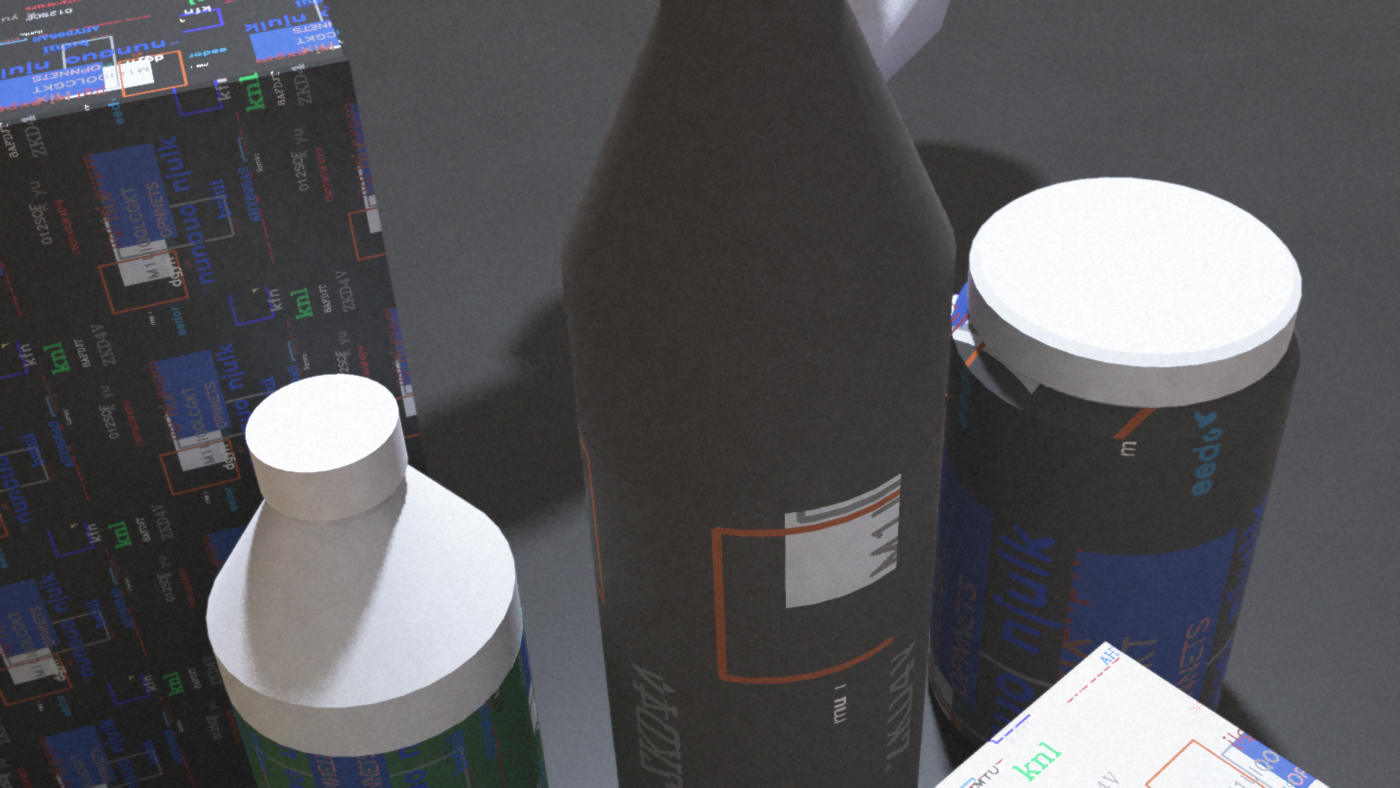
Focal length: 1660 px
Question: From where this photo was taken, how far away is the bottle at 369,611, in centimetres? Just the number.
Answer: 33.4

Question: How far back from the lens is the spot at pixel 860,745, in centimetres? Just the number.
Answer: 36.5

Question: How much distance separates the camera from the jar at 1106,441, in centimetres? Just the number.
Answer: 36.4

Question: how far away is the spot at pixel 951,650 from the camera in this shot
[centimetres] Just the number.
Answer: 44.1

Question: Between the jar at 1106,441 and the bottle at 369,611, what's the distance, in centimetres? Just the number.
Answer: 16.2

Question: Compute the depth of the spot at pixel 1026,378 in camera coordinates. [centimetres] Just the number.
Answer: 37.3

